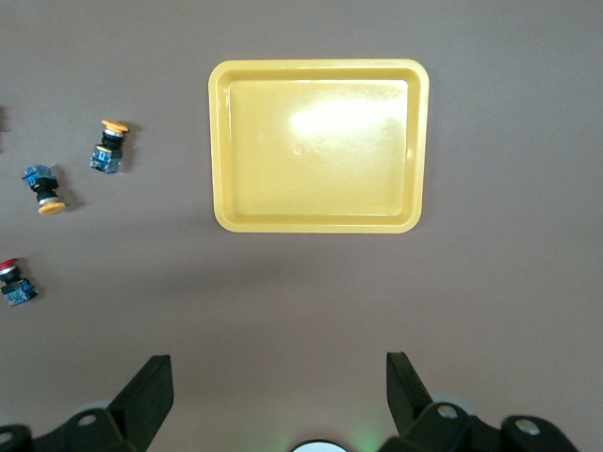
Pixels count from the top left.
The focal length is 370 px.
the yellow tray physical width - 33 centimetres
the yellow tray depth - 59 centimetres
